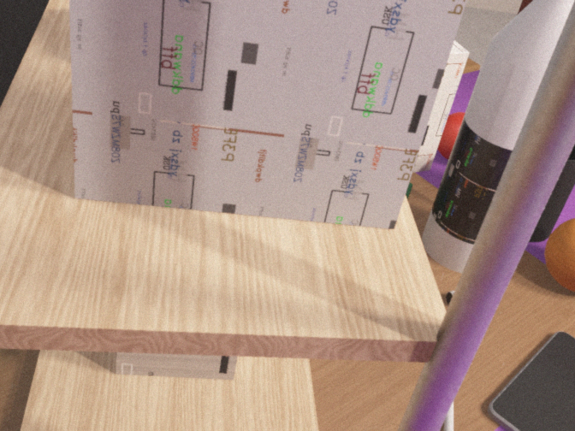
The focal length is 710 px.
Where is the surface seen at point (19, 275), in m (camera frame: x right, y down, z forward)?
(-0.108, 0.024, 0.293)

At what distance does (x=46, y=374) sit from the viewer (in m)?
0.552

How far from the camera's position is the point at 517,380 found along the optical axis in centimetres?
62.6

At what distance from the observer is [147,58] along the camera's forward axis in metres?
0.293

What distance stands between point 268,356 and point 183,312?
0.039 meters

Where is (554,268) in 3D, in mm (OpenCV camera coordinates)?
(277, 55, 729)

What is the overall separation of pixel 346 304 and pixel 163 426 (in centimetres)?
27.7

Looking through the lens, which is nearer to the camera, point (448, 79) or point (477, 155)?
point (477, 155)

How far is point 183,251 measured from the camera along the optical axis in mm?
319

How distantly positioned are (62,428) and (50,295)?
0.269 metres

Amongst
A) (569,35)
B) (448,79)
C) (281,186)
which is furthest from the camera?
(448,79)

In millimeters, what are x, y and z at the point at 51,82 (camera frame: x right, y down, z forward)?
(-135, -76, 415)

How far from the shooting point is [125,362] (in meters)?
0.552

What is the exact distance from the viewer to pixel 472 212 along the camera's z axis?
700 millimetres

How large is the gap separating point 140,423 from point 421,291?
0.959 ft

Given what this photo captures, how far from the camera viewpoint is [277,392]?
571mm

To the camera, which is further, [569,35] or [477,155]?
[477,155]

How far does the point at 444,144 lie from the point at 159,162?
62.6 centimetres

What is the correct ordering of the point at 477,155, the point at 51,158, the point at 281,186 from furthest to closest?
the point at 477,155
the point at 51,158
the point at 281,186

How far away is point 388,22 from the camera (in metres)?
0.287

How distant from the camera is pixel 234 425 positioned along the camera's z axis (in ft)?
1.773

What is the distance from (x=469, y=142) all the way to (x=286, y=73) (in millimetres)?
414

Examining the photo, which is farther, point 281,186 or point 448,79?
point 448,79
